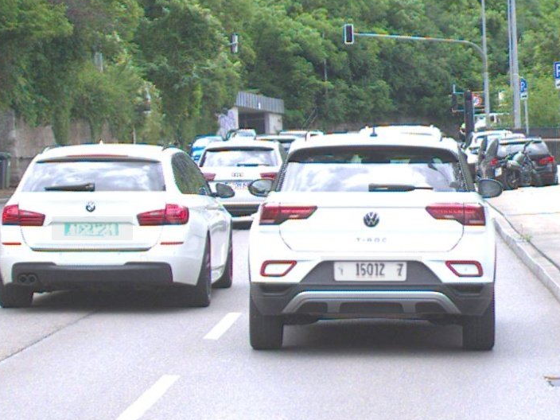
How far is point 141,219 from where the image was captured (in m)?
23.0

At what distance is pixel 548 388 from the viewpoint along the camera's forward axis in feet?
55.8

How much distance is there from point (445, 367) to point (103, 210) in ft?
17.4

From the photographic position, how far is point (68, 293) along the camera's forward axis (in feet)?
78.7

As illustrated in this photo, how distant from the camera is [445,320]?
18667 millimetres

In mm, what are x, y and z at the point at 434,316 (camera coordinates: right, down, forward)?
(1055, 718, 18526)

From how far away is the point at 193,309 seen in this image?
943 inches

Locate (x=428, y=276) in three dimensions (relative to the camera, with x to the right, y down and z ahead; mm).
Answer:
(997, 441, 18295)

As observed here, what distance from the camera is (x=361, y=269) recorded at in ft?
60.7

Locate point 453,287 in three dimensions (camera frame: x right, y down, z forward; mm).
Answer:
(1179, 523, 18480)

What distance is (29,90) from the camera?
76.3 m

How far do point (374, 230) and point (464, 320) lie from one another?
2.97 ft

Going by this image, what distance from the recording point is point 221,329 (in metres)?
21.6

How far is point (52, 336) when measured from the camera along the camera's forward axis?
20809 millimetres
